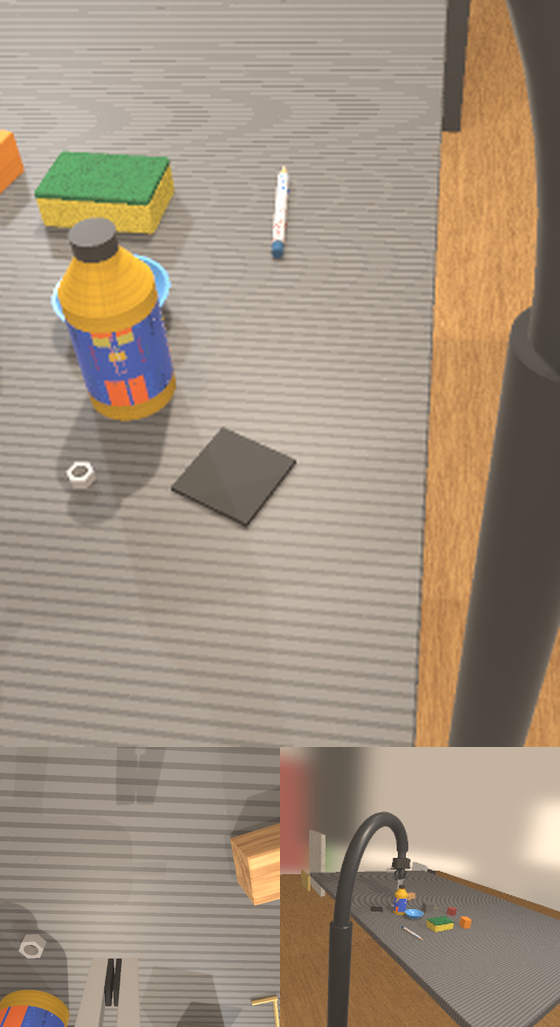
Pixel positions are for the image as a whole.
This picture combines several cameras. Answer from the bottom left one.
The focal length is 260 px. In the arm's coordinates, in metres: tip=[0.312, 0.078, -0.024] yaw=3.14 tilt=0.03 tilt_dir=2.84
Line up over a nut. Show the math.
Nut: at (30, 949)
Going straight down, the gripper lands at: (121, 885)
Offset right in the image: about -0.071 m
Offset up in the image: about -0.054 m
Image right, in the arm's axes = (cos(yaw), sin(yaw)) = (cos(3.14), sin(3.14)) = (-1.000, 0.002)
Image up, in the arm's axes = (-sin(yaw), cos(yaw)) = (-0.002, -1.000)
Move = offset right * image right + offset up * image up = -0.071 * (-1.000, 0.002) + (-0.054) * (-0.002, -1.000) = (0.071, 0.054) m
Goal = tip + move = (0.312, 0.078) + (0.071, 0.054) = (0.383, 0.132) m
Length of the move = sqrt(0.071^2 + 0.054^2) = 0.089 m
Lined up before moving (within 0.02 m)? 0.089 >= 0.02, so no
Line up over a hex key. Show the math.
Hex key: at (275, 1009)
Going straight down, the gripper lands at: (121, 885)
Offset right in the image: about 0.137 m
Offset up in the image: about -0.131 m
Image right, in the arm's axes = (cos(yaw), sin(yaw)) = (cos(3.14), sin(3.14)) = (-1.000, 0.002)
Image up, in the arm's axes = (-sin(yaw), cos(yaw)) = (-0.002, -1.000)
Move = offset right * image right + offset up * image up = 0.137 * (-1.000, 0.002) + (-0.131) * (-0.002, -1.000) = (-0.137, 0.131) m
Goal = tip + move = (0.312, 0.078) + (-0.137, 0.131) = (0.175, 0.209) m
Length of the move = sqrt((-0.137)^2 + 0.131^2) = 0.190 m
Lined up before moving (within 0.02 m)? 0.190 >= 0.02, so no
